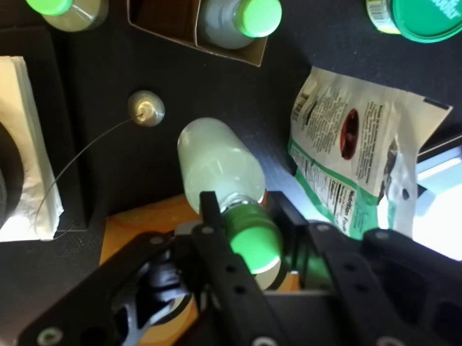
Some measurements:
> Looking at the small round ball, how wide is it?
3.8 cm.
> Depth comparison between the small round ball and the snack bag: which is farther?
The small round ball.
